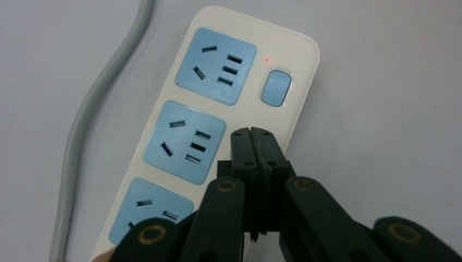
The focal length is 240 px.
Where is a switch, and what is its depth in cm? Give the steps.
Position in the image: (278, 82)
Opposite edges: (270, 104), (282, 72)
Apparent span = √((282 - 270)² + (104 - 72)²) = 34 px
Real span ≈ 1.8 cm
Depth = focal length × real span / apparent span = 240 × 1.8 / 34 = 12.7 cm
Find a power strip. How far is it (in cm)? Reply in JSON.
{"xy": [236, 86], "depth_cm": 12.6}
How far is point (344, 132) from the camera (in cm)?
14.8
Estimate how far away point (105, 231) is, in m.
0.127
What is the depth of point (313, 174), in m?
0.146
